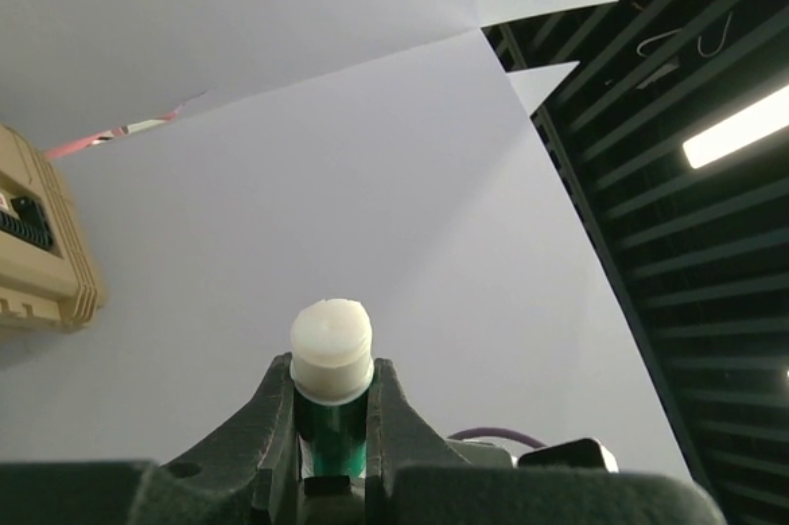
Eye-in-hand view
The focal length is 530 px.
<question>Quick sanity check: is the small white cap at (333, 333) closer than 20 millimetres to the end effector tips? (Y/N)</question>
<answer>N</answer>
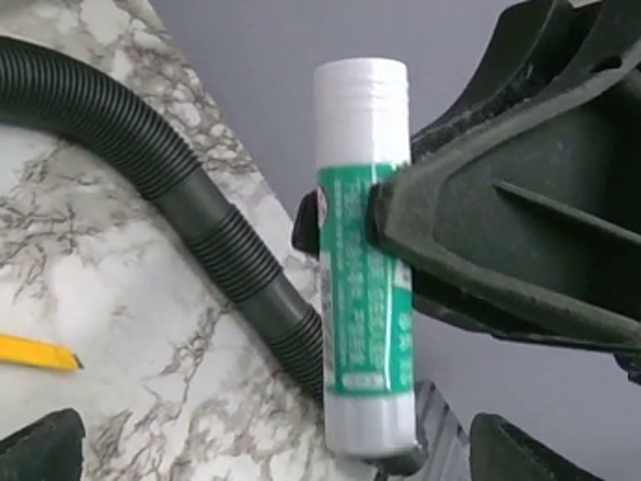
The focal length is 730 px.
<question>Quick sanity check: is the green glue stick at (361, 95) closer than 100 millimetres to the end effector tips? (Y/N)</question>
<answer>Y</answer>
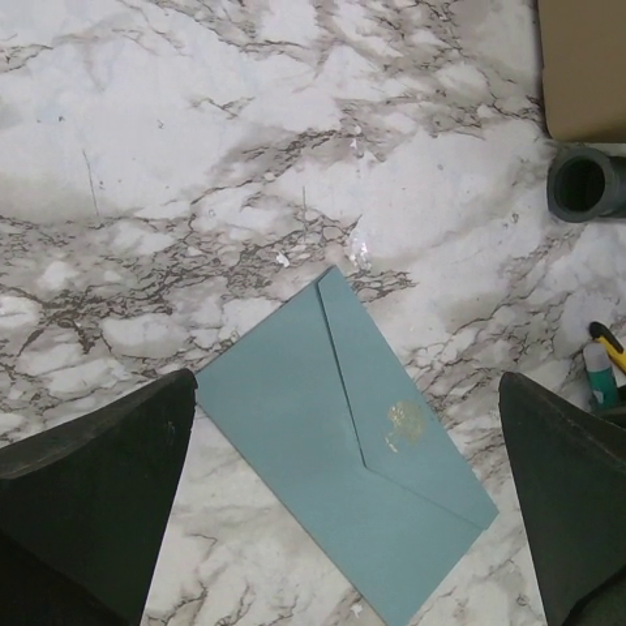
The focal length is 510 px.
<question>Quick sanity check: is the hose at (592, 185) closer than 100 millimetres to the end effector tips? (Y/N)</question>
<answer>N</answer>
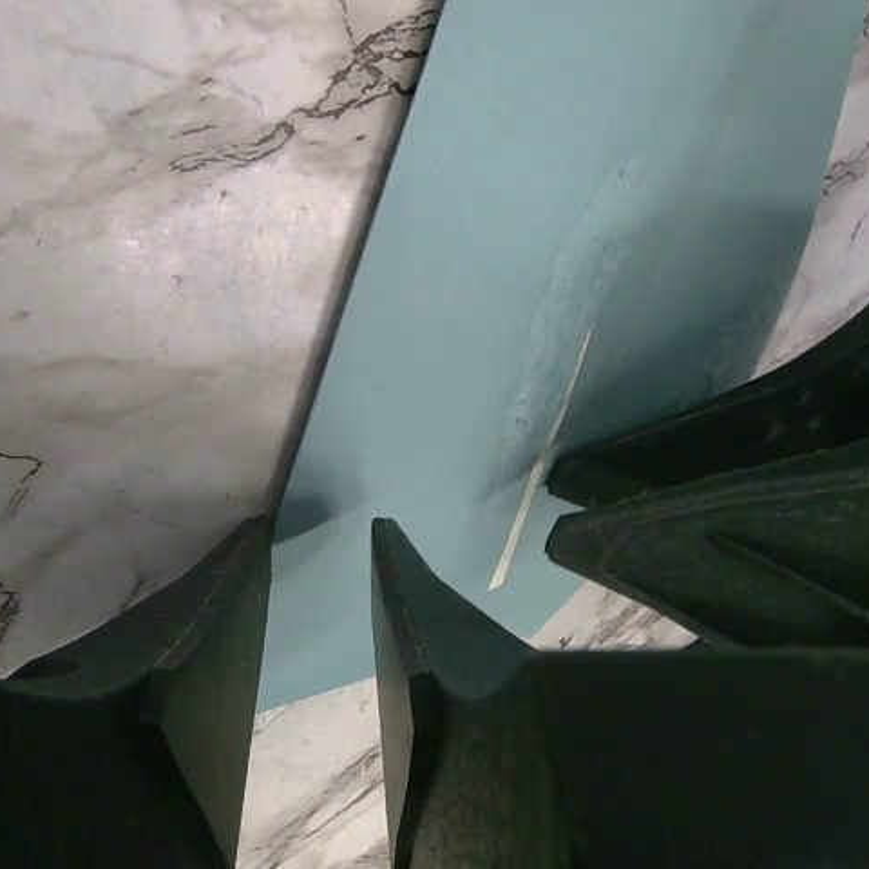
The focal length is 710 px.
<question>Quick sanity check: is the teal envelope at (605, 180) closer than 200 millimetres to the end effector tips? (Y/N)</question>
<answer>Y</answer>
